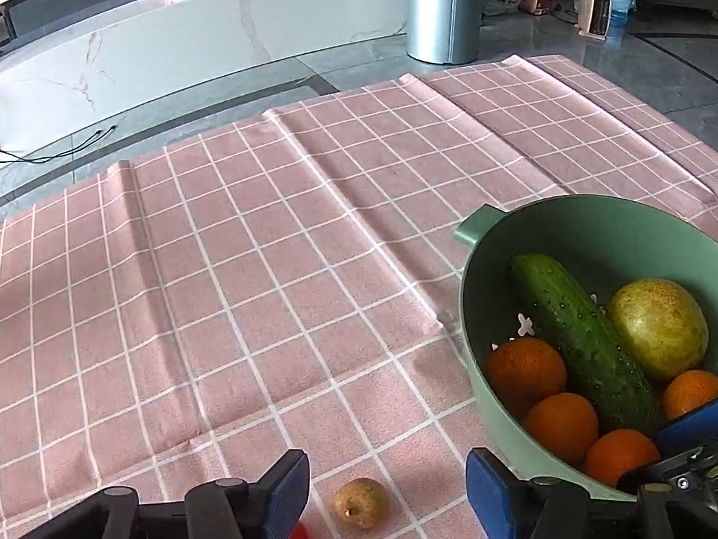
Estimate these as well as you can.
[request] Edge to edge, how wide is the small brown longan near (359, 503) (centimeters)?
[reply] about 2.8 cm
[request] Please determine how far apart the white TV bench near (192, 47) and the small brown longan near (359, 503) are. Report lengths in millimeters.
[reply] about 1618 mm
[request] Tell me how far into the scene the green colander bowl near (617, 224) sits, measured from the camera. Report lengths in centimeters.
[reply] about 29.7 cm
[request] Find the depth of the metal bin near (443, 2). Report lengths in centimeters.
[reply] about 133.2 cm
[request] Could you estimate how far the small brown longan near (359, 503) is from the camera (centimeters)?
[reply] about 23.7 cm
